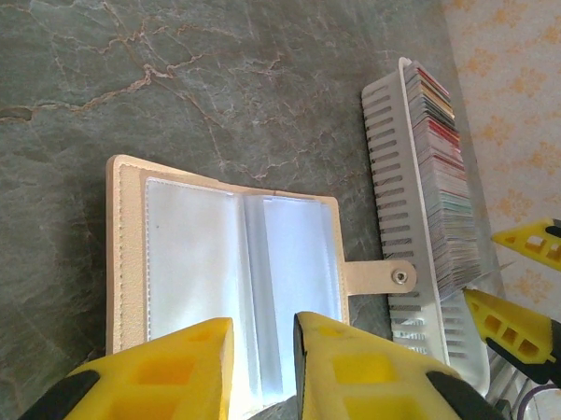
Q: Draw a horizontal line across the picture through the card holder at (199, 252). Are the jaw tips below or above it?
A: Below.
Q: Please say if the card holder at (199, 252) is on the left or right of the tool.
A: Left.
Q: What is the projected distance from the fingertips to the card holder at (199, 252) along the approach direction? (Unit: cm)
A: Approx. 5.1 centimeters.
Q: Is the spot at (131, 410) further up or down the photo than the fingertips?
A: Down.
